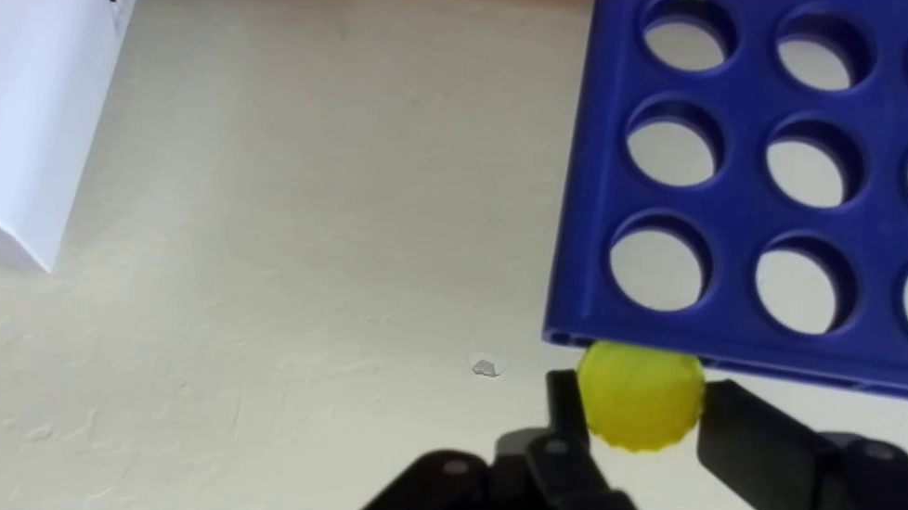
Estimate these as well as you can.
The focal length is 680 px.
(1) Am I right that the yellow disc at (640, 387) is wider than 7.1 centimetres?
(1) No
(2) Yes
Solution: (1) No
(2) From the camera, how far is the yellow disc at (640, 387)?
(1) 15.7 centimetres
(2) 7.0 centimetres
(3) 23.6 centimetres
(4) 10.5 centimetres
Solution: (1) 15.7 centimetres
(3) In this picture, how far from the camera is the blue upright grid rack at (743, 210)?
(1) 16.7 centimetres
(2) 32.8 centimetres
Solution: (1) 16.7 centimetres
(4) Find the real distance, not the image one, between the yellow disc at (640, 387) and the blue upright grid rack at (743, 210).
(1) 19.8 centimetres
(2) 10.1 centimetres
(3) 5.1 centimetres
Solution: (3) 5.1 centimetres
